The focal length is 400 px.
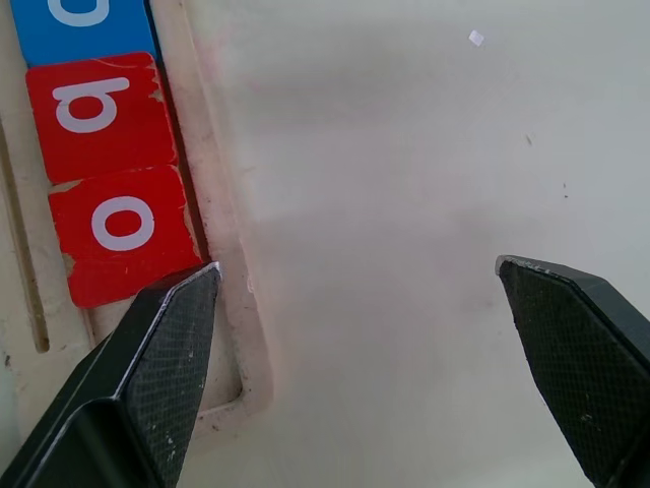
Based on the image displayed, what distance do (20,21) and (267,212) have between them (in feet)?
0.25

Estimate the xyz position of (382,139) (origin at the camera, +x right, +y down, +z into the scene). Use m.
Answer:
(0.020, -0.032, 0.125)

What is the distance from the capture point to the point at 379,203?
12.2cm

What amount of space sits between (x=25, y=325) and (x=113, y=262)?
25 millimetres

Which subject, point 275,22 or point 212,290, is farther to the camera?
point 275,22

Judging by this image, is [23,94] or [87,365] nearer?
[87,365]

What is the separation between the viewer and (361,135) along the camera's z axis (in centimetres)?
12.4

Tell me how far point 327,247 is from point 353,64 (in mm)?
60

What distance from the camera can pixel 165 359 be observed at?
0.222 ft

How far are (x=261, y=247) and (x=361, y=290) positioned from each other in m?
0.03

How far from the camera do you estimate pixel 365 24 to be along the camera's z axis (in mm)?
129

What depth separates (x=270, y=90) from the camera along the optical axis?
0.12m

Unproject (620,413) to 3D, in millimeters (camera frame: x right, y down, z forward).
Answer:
(47, 27, 62)

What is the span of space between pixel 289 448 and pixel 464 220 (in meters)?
0.08

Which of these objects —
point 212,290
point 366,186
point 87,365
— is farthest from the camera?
point 366,186

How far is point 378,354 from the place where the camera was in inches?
4.48

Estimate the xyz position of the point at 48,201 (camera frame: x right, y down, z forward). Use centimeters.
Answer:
(-6.6, -1.0, 9.7)

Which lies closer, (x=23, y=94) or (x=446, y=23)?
(x=23, y=94)

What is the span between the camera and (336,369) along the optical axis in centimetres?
11.1

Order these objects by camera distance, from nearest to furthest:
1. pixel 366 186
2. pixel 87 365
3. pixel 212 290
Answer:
pixel 87 365 < pixel 212 290 < pixel 366 186

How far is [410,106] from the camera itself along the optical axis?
5.06 inches

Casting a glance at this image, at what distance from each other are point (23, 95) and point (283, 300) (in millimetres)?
84

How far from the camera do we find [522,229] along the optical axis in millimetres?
128
